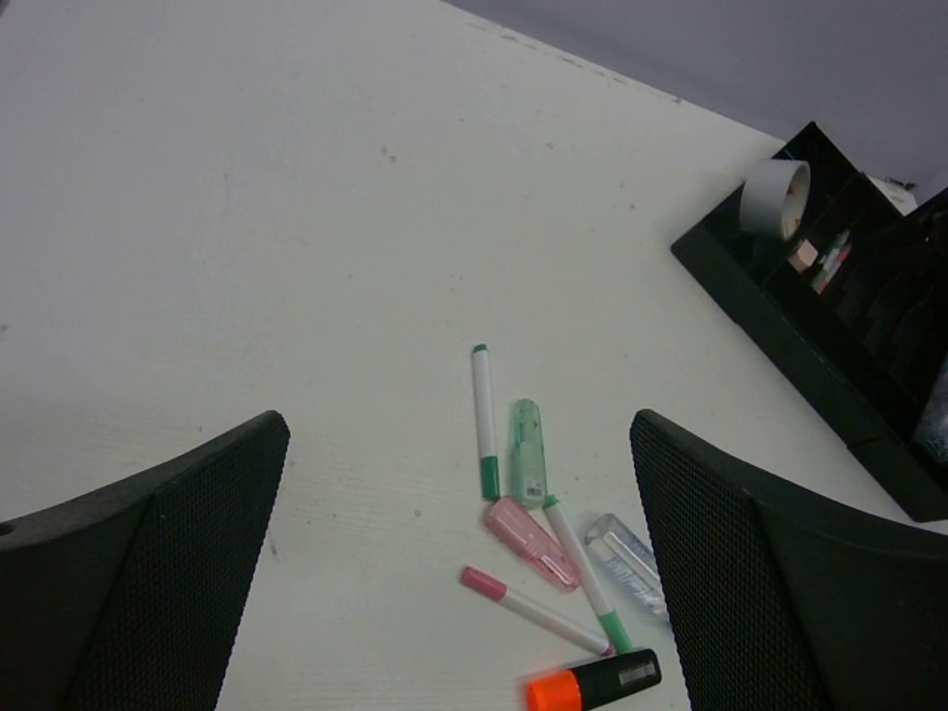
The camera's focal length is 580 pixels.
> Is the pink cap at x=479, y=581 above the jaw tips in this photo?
no
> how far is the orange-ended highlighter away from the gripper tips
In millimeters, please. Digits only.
317
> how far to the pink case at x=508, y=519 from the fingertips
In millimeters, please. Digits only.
283
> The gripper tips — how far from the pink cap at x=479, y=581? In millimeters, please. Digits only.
273
